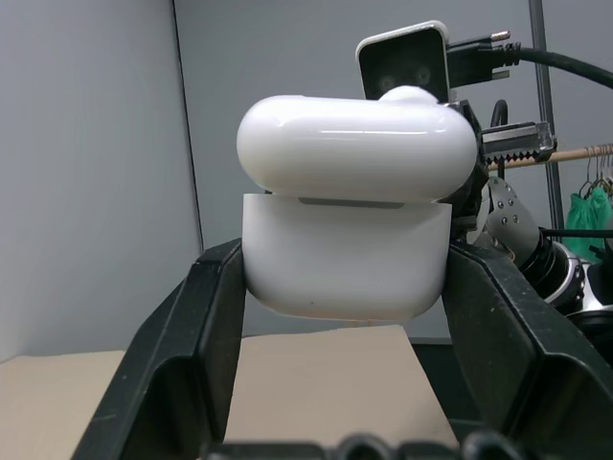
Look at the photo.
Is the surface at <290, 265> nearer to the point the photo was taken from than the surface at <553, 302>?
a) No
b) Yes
b
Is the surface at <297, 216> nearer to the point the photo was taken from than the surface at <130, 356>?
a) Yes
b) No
b
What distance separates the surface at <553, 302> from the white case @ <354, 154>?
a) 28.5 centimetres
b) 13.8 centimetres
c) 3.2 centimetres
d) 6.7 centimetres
a
